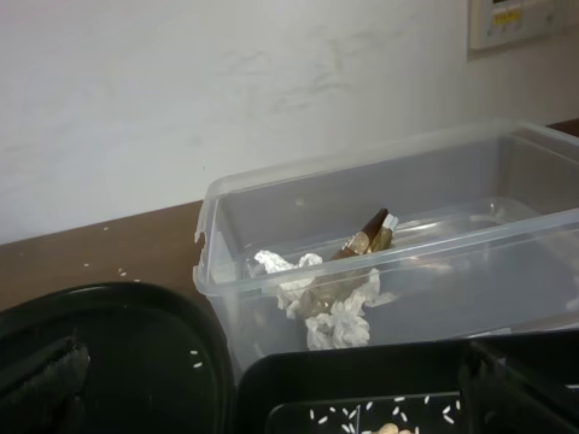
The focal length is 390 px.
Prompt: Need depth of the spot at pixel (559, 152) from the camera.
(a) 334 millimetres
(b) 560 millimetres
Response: a

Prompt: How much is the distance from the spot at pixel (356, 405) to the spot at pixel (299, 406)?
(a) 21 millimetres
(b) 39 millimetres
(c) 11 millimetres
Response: b

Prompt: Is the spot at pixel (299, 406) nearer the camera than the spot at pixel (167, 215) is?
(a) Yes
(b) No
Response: a

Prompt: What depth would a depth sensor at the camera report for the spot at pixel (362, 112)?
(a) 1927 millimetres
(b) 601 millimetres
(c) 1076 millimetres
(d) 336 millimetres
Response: b

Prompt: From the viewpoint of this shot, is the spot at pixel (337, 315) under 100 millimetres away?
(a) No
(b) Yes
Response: a

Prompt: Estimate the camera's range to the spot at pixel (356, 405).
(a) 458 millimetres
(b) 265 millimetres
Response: b

